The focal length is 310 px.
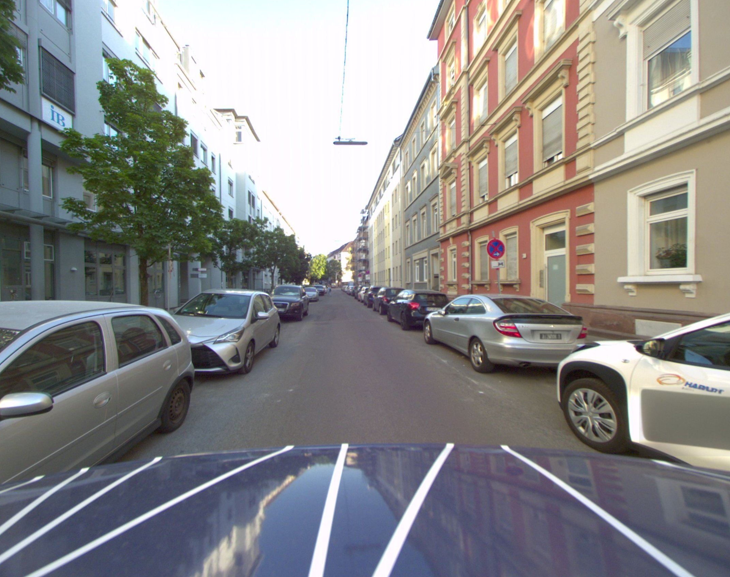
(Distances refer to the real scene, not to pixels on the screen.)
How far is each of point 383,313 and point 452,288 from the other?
4340 millimetres

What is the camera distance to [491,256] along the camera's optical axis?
897 cm

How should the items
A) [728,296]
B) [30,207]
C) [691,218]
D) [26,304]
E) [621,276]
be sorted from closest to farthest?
[728,296] < [691,218] < [621,276] < [30,207] < [26,304]

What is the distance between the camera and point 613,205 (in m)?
7.95

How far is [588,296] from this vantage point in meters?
8.67

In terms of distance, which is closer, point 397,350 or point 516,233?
point 397,350

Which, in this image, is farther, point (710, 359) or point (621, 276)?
point (621, 276)

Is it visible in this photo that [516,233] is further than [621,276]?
Yes

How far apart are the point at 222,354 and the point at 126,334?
7.61 feet

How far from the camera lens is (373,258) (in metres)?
53.9

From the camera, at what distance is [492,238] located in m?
13.7

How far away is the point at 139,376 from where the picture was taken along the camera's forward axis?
9.05ft

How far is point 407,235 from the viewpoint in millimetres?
29277

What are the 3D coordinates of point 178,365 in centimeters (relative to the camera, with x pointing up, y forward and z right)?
(-87, 338, -211)

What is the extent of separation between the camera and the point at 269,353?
8032 millimetres

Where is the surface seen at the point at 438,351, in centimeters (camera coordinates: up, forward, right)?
(-160, 806, 184)

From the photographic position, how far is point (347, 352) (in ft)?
25.4

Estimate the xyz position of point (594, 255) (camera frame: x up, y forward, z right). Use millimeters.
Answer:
(847, 8471, 5917)

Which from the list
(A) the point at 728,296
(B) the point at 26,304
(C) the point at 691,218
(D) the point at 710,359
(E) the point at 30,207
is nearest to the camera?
(D) the point at 710,359

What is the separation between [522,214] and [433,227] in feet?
33.6

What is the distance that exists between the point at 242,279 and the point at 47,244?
72.8 ft

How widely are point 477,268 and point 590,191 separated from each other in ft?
22.4

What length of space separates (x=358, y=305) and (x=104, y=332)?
21766mm
